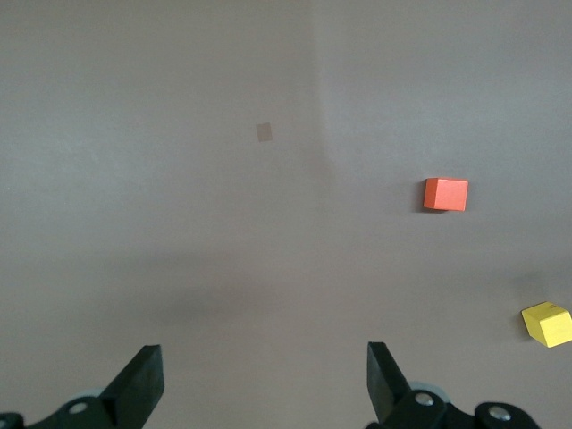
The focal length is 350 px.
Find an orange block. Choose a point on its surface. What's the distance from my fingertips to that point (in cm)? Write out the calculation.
Where the fingertips would meet: pixel (267, 349), depth ≈ 16.4 cm
Orange block: pixel (445, 192), depth ≈ 54.1 cm
Forward = object depth - fingertip depth = 54.1 - 16.4 = 37.7 cm
Right of the fingertips ≈ 25.6 cm
Down from the fingertips ≈ -10.3 cm
Straight-line distance = sqrt(forward^2 + right^2 + down^2) = sqrt(37.7^2 + 25.6^2 + (-10.3)^2) = 46.7 cm
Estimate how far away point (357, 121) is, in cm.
57.5
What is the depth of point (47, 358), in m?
0.626
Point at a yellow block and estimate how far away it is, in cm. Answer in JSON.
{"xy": [549, 322], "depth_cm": 55.8}
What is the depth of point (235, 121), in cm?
57.8
